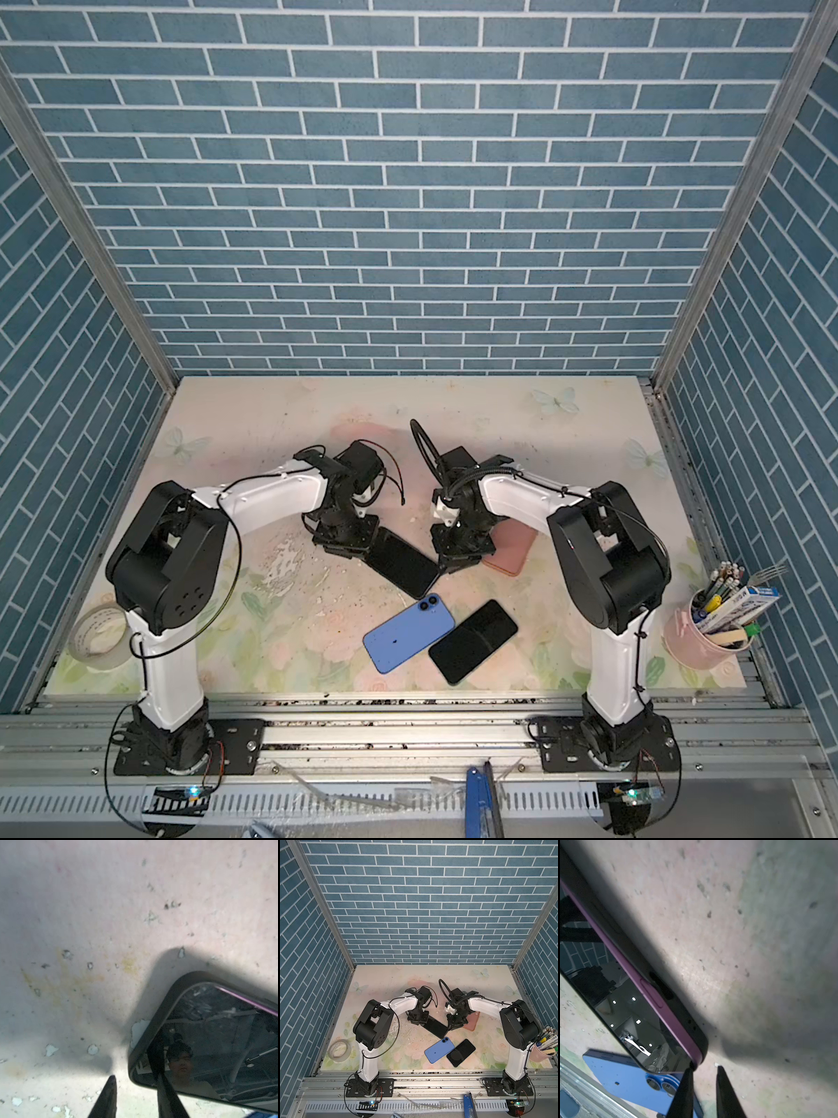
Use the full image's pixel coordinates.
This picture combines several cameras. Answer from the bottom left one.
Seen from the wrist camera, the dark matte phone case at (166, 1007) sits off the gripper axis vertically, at 0.044 m up.
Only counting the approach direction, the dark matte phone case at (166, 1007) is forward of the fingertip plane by 0.007 m.
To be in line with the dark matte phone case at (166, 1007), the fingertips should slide 0.017 m right.
